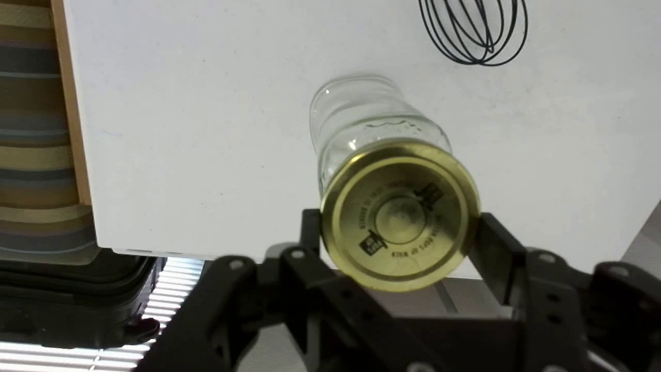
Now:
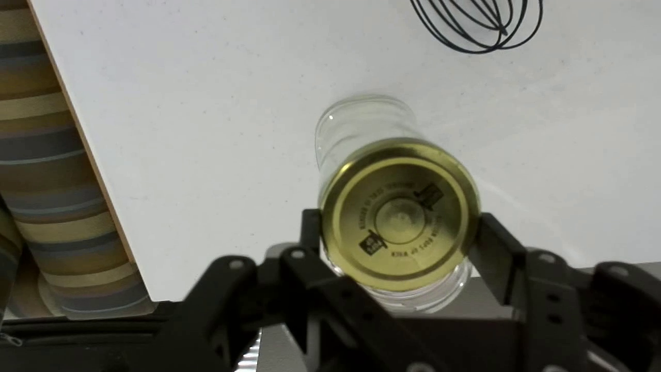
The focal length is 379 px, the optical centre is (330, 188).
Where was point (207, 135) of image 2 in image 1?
[200, 83]
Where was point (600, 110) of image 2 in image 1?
[550, 137]
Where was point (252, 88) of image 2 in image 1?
[257, 47]
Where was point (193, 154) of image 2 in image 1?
[181, 100]
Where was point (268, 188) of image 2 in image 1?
[249, 150]
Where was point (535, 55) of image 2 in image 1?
[509, 77]
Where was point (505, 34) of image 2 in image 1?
[490, 52]
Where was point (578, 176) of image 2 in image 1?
[522, 192]
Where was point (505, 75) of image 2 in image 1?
[482, 89]
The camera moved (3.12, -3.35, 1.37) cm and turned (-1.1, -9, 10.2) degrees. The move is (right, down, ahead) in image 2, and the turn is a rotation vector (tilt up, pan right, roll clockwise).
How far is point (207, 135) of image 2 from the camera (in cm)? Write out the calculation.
In image 1: (200, 83)
Lens distortion: small
Without the rotation = (200, 83) rotated by (1.1, 9, -10.2) degrees = (247, 99)
Parallax in x = 247 - 207 = 40 px
Pixels from centre = 247 - 330 = -83 px
Depth = (focal length × move right - pixels from centre × move ahead) / parallax = (379 × 3.12 - (-83) × 1.37) / 40 = (1182.48 - (-113.71)) / 40 = 1296.19 / 40 = 32.4 cm
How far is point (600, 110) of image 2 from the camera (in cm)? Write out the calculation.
In image 1: (550, 137)
Lens distortion: small
Without the rotation = (550, 137) rotated by (1.1, 9, -10.2) degrees = (624, 75)
Parallax in y = 75 - 110 = -35 px
Pixels from centre = 75 - 188 = -113 px
Depth = (focal length × move down - pixels from centre × move ahead) / parallax = (379 × (-3.35) - (-113) × 1.37) / (-35) = (-1269.65 - (-154.81)) / (-35) = -1114.84 / (-35) = 31.9 cm
